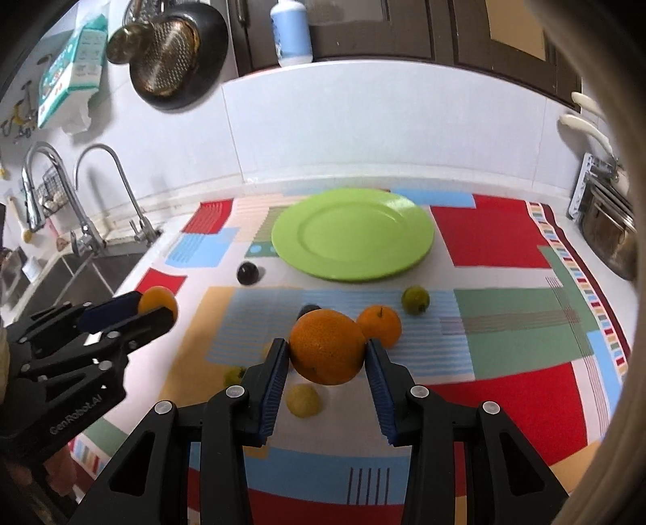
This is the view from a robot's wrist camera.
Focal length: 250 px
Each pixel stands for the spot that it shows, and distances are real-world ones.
How far from the spot at (269, 103) is the spot at (218, 420)?
0.428 metres.
is the spot at (393, 122) nearer to camera compared to the spot at (218, 420)
Yes or no?
No.
How long would a straight line from the spot at (237, 246) to the spot at (393, 122) be?
0.314 metres.
Find which of the spot at (355, 93) and the spot at (381, 448) lies farther from the camera.
The spot at (355, 93).
Tell me which of the spot at (469, 305) and the spot at (237, 246) is more distant from the lens.
The spot at (237, 246).
At what distance from the camera does the spot at (269, 103) appear?
0.328 metres.
How much is the distance from the spot at (469, 305) to the spot at (355, 93)?
0.342 metres.
